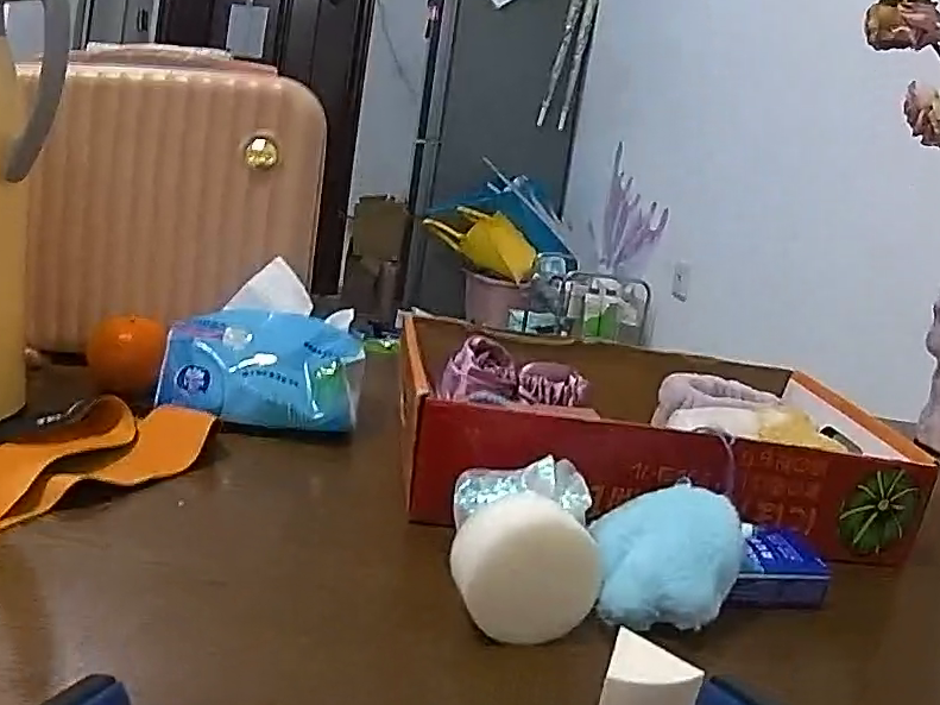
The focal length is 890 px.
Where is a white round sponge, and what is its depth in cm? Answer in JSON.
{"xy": [524, 570], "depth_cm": 35.4}
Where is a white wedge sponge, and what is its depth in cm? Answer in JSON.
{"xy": [647, 692], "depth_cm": 31.6}
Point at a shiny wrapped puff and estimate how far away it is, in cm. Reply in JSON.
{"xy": [537, 478], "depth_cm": 40.0}
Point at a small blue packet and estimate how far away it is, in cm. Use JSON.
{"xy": [783, 564], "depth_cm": 42.2}
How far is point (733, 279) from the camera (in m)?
1.788
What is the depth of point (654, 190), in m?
2.282
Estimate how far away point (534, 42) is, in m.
2.914
